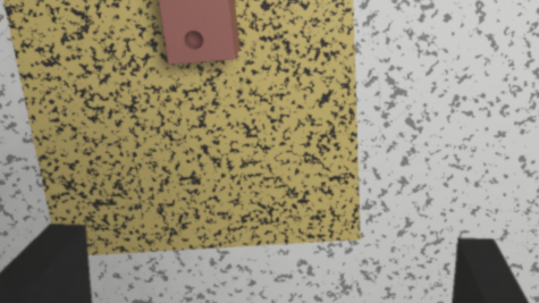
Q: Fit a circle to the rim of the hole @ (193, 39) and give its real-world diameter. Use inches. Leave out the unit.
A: 0.6
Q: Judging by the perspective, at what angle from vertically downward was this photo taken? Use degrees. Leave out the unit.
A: 23
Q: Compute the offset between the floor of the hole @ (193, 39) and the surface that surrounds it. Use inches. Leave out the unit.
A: 0.6
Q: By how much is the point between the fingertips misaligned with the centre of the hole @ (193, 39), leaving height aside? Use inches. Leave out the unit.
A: 3.2
